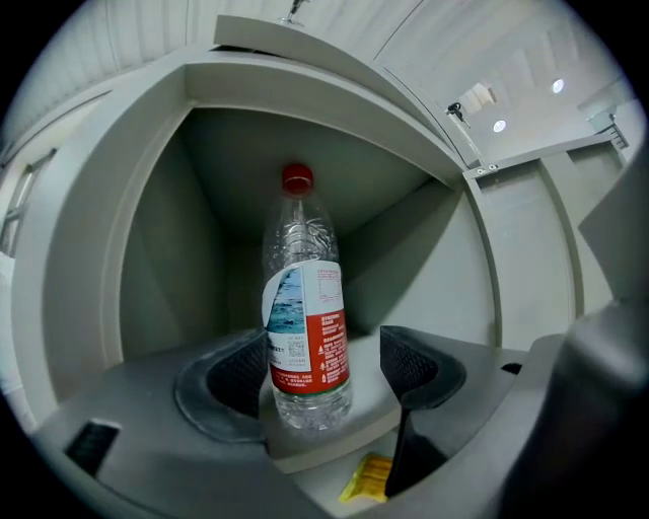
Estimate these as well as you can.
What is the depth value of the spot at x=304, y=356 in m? 0.085 metres
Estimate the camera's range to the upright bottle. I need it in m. 0.094 metres
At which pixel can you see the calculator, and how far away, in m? I don't see a calculator.
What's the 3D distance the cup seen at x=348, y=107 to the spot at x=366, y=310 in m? I'd need a view that shows the cup, and this one doesn't.
